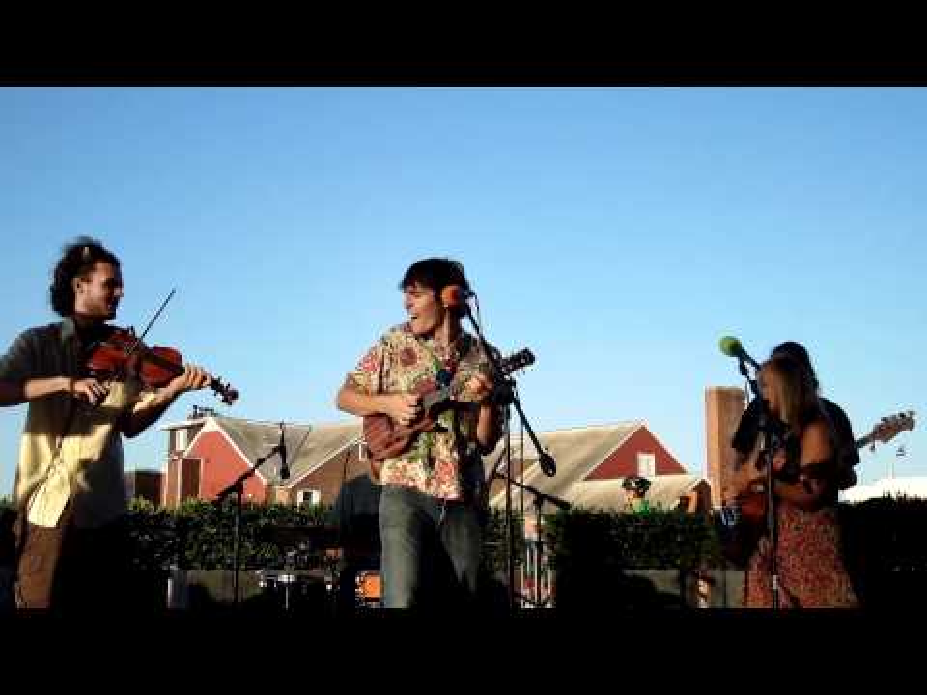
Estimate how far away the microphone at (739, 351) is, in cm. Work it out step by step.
Edge pixels: (718, 346), (759, 365)
Physical size parallel to the image plane ≈ 25.9 cm
Apparent size = √((759 - 718)² + (365 - 346)²) = 45 px
Focal length ≈ 1020 px
Depth = focal length · physical size / apparent size = 1020 · 25.9 / 45 = 587.1 cm
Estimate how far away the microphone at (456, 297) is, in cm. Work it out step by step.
Edge pixels: (439, 296), (473, 296)
Physical size parallel to the image plane ≈ 15.5 cm
Apparent size = 473 - 439 = 34 px
Depth = focal length · physical size / apparent size = 1020 · 15.5 / 34 = 465.0 cm
